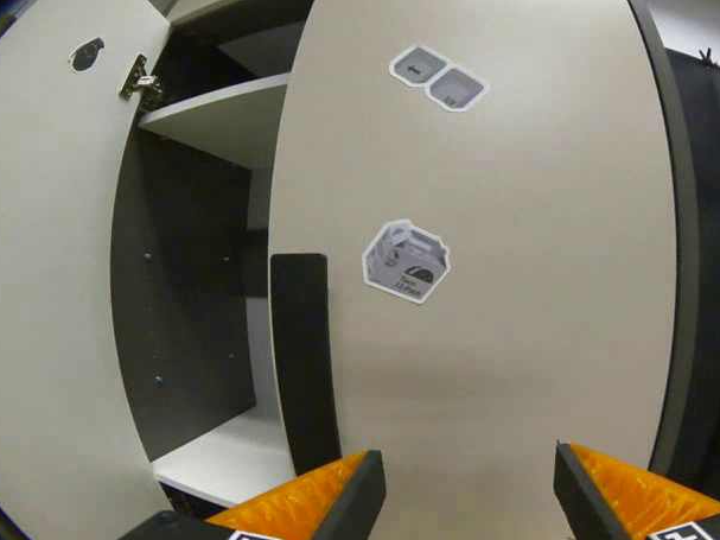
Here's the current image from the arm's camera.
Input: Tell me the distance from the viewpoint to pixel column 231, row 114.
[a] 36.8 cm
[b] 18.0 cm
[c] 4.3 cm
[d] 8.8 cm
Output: a
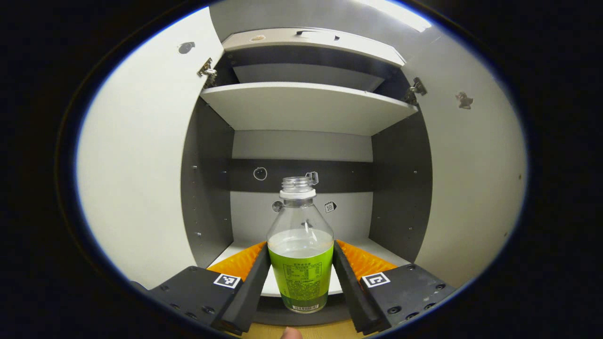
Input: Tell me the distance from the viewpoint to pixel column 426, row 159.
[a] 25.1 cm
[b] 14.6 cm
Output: a
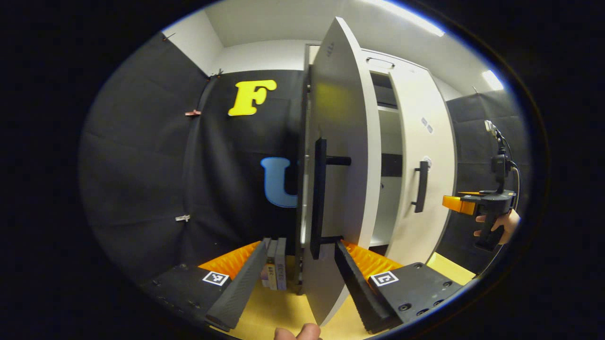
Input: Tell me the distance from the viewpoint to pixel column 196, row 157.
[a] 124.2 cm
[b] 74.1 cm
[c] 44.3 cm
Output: b
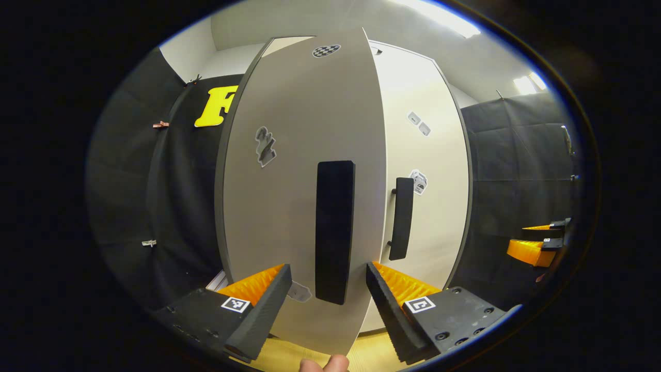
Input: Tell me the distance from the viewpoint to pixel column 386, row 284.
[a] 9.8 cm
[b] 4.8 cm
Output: a
